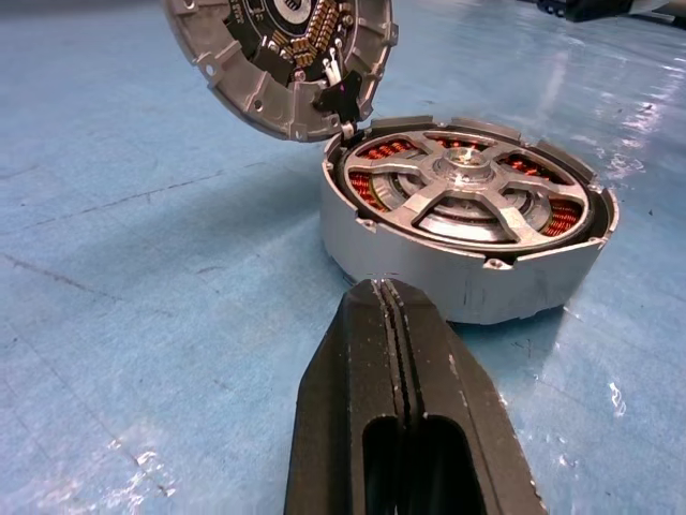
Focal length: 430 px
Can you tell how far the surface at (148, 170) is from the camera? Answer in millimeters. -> About 187 mm.
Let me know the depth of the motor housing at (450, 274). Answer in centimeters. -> The camera is 11.1 cm from the motor housing at (450, 274).
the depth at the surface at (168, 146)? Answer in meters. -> Its depth is about 0.206 m.
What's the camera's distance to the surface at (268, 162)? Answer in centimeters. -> The camera is 20.2 cm from the surface at (268, 162).
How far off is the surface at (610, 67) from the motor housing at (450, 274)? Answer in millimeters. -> About 445 mm.
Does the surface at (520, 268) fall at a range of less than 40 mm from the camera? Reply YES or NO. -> NO
